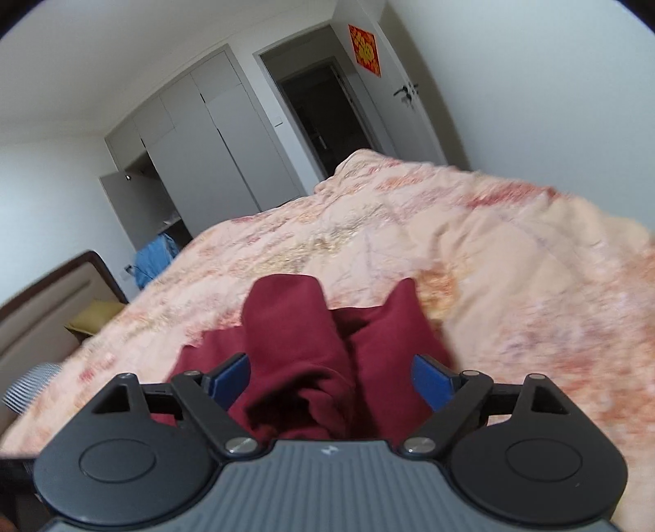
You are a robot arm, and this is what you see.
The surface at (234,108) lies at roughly 8 feet from the camera.
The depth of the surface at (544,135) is 4 feet.
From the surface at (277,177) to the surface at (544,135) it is 8 feet.
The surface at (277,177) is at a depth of 9 feet.
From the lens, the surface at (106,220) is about 8 feet away.
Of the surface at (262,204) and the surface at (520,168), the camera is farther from the surface at (262,204).
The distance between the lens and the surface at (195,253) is 5 feet.
